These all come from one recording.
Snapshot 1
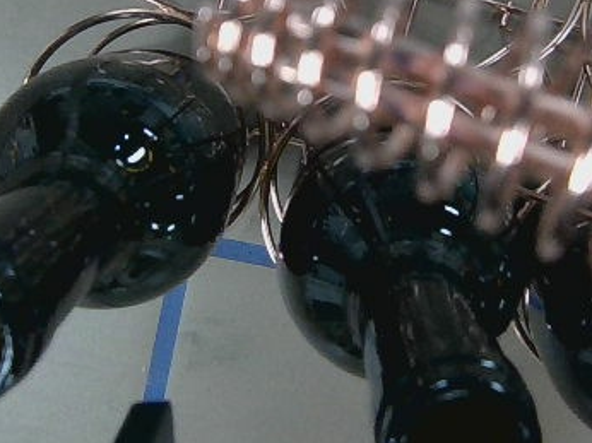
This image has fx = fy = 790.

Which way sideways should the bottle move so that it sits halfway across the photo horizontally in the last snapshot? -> Right.
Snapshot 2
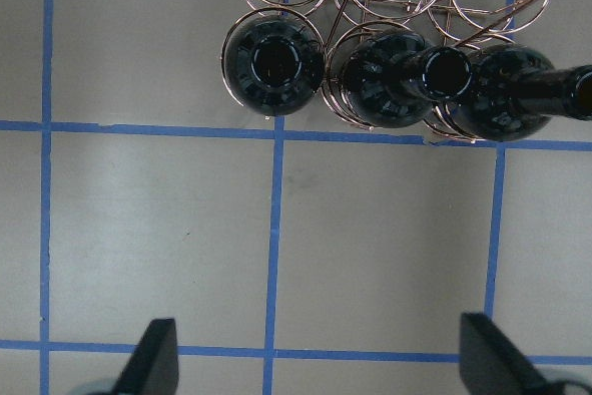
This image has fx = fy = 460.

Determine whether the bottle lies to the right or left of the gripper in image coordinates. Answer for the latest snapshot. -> Right.
